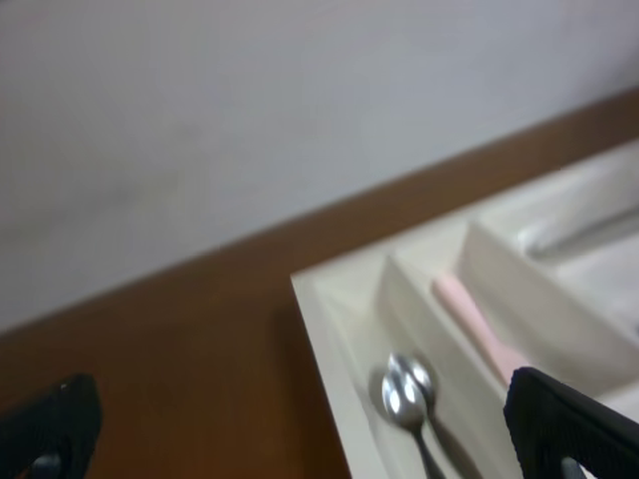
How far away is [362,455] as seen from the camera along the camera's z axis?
0.764 feet

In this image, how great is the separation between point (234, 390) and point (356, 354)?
0.110 metres

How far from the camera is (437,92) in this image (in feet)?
1.974

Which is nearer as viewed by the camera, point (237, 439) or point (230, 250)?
point (237, 439)

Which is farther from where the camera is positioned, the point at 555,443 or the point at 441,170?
the point at 441,170

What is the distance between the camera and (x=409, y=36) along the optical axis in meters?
0.564

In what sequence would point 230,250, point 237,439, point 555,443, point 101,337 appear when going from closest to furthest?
point 555,443, point 237,439, point 101,337, point 230,250

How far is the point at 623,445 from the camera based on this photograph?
6.3 cm

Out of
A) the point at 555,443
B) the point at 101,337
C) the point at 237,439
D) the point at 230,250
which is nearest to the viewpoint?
the point at 555,443

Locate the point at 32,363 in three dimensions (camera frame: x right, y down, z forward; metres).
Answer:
(-0.350, 0.152, 0.512)

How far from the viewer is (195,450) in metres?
0.330

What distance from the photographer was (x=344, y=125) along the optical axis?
59.3 centimetres

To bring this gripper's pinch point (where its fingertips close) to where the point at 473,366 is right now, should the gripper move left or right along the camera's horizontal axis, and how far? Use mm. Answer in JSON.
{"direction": "right", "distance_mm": 98}

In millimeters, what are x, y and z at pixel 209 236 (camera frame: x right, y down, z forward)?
(-159, -5, 621)

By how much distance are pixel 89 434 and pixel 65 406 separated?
0.042 ft

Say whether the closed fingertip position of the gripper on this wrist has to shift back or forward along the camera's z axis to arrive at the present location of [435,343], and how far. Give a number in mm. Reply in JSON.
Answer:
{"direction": "forward", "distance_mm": 221}

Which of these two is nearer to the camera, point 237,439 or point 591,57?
point 237,439

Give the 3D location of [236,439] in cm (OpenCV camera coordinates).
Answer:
(-6.4, 15.3, 32.7)

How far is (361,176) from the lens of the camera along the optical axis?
2.059 ft

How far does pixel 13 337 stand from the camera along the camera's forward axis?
23.16 inches

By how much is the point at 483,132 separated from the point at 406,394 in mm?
473

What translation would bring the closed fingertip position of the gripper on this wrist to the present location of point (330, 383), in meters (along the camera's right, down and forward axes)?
(0.011, 0.061, 0.189)

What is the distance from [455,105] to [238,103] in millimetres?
303

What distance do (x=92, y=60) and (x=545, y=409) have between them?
0.580m

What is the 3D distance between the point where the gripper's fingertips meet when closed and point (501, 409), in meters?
0.189

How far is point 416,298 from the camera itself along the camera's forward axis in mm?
342

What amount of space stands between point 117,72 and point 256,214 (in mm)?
251
